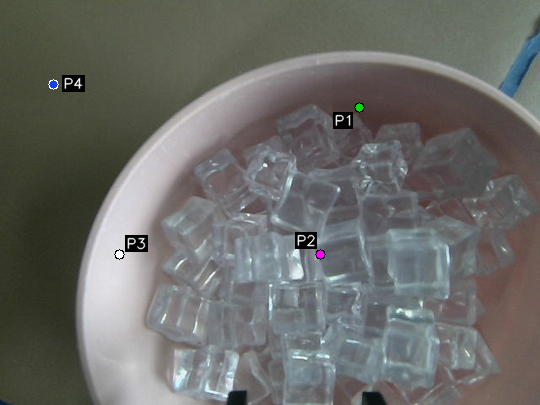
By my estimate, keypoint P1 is 18.0 cm from the camera.
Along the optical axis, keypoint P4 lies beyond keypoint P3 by 6.5 cm.
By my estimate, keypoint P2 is 17.5 cm from the camera.
